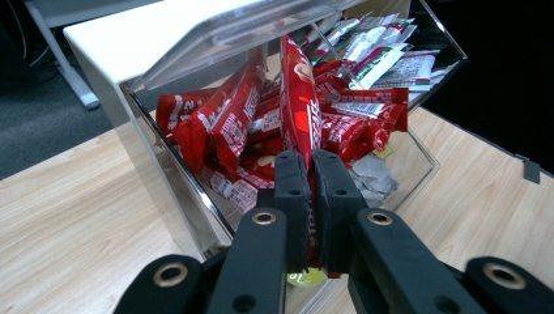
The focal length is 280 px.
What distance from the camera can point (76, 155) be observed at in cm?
40.5

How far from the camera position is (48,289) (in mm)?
291

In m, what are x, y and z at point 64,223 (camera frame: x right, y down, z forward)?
(-0.254, 0.080, 0.338)

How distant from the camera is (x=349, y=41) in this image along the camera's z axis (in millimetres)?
219

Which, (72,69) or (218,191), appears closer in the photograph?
(218,191)

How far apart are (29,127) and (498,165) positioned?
169.3 cm

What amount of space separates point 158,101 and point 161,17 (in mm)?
53

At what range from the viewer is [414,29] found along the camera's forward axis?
25.0 centimetres

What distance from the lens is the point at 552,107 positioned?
2.068 ft

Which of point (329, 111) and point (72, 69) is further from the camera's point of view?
point (72, 69)

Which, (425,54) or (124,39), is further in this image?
(425,54)

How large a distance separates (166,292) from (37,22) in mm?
1806

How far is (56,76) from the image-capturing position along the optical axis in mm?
1517

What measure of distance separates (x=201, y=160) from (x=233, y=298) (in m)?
0.099

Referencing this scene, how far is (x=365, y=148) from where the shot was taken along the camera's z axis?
159mm

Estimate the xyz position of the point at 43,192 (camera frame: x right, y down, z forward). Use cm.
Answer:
(-29.9, 4.7, 36.2)

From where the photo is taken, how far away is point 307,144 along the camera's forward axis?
0.111 metres

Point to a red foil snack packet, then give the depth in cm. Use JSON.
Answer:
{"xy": [299, 111], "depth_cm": 12.2}
